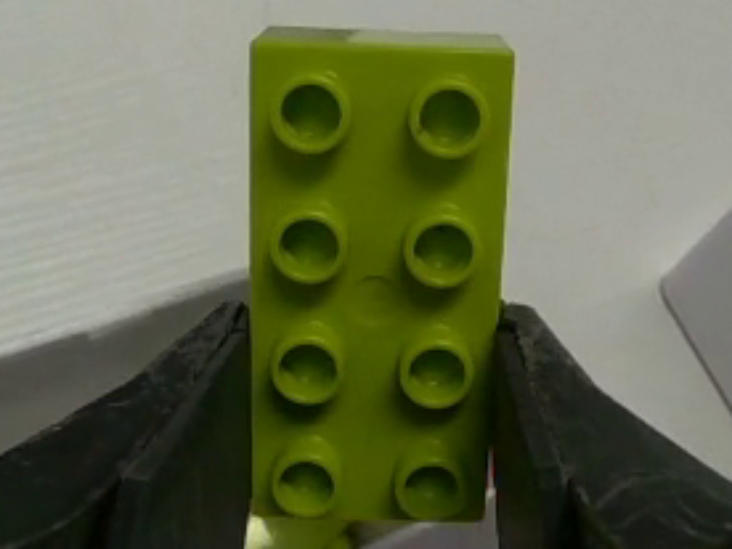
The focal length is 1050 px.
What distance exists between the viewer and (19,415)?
0.179 m

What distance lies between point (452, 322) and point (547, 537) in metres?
0.056

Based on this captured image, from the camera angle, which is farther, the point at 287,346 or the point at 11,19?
the point at 11,19

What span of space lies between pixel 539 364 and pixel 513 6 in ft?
1.067

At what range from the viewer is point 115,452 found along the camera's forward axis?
3.63 inches

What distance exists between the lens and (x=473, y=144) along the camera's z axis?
12.6 centimetres

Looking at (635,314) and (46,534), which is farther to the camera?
(635,314)

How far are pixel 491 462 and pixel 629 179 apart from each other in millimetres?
276

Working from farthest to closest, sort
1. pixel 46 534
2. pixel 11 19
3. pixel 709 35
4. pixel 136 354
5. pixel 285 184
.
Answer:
pixel 709 35, pixel 11 19, pixel 136 354, pixel 285 184, pixel 46 534

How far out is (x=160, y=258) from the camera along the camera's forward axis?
32.7 centimetres

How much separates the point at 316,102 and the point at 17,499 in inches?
2.52

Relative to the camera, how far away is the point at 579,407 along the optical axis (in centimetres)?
10.2

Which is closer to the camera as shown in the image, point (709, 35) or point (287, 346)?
point (287, 346)

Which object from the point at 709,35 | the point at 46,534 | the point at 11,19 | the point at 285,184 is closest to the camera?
the point at 46,534

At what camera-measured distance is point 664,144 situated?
1.320ft

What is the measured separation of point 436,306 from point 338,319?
0.042 feet

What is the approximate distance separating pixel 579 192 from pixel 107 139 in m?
0.168

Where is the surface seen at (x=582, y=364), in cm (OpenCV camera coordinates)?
(7.2, 3.0, 34.8)

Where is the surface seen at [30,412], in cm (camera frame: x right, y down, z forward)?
(-5.7, 2.3, 18.0)

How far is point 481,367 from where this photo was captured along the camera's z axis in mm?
136

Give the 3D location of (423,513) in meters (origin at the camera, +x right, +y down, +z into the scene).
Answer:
(0.008, 0.031, 0.139)

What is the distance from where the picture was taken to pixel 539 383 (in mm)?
109

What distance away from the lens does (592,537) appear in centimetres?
6.7
